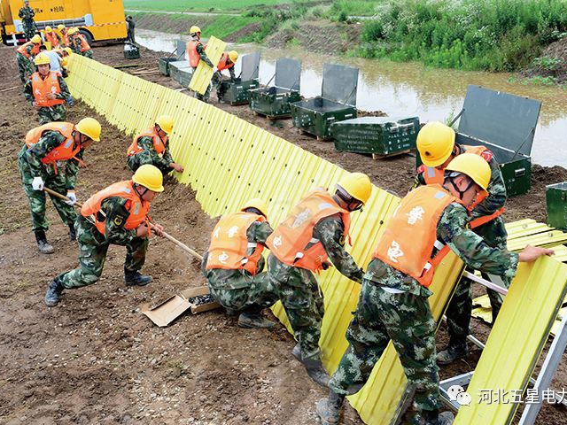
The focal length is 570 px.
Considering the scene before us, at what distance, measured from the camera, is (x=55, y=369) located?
540 centimetres

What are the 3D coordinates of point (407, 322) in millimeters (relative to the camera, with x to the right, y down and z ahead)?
(824, 730, 3796)

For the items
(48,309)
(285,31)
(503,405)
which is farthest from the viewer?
(285,31)

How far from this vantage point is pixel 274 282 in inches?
191

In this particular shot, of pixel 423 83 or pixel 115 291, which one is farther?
pixel 423 83

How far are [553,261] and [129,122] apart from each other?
1135 cm

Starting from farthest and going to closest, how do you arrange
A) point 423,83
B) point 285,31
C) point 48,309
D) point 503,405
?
point 285,31 > point 423,83 > point 48,309 > point 503,405

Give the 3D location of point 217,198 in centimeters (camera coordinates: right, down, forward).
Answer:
(-96, -20, 831)

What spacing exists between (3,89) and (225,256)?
65.9 ft

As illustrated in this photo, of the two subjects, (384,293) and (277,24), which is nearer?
(384,293)

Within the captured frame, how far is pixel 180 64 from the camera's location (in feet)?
67.3

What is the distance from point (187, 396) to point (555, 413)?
2.90m

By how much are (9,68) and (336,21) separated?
17527 millimetres

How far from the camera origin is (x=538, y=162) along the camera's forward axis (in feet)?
35.0

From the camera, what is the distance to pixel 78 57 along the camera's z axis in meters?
19.6

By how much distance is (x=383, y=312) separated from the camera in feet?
12.6

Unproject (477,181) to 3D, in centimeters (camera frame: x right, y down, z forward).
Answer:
(124, -20, 367)

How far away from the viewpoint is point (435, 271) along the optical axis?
4.37 meters

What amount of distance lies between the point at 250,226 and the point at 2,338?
3011mm

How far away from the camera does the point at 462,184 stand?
12.3 feet

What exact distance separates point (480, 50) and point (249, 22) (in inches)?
915

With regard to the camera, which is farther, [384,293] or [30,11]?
[30,11]

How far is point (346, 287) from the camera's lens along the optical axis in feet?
16.8
